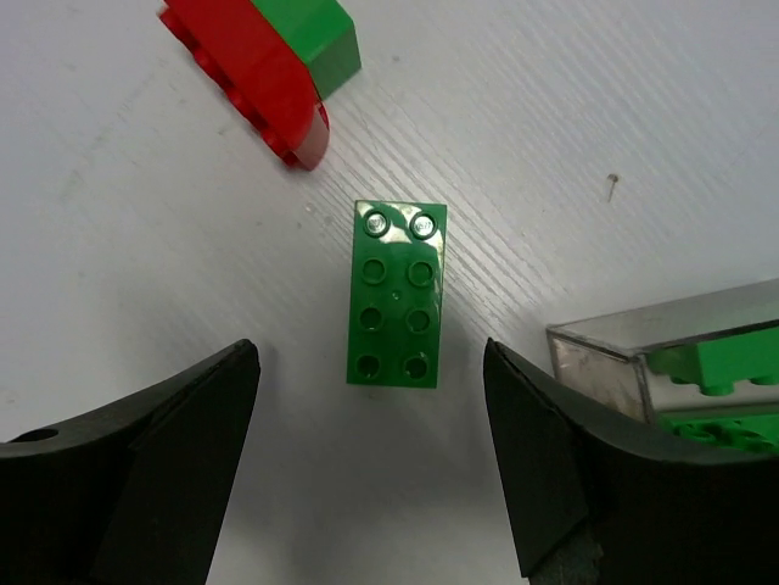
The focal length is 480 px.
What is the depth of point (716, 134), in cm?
16.9
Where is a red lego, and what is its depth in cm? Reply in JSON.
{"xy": [228, 37], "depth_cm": 13.7}
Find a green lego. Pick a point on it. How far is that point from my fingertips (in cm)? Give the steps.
Where the fingertips would meet: at (369, 352), depth: about 14.9 cm
Green lego: at (398, 237), depth: about 16.0 cm
Ahead = object depth - fingertip depth = 16.0 - 14.9 = 1.1 cm
Right of the fingertips: about 0.9 cm
Down from the fingertips: about -3.8 cm
Straight-line distance = sqrt(ahead^2 + right^2 + down^2) = sqrt(1.1^2 + 0.9^2 + (-3.8)^2) = 4.1 cm
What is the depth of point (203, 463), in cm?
10.8
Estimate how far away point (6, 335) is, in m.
0.17
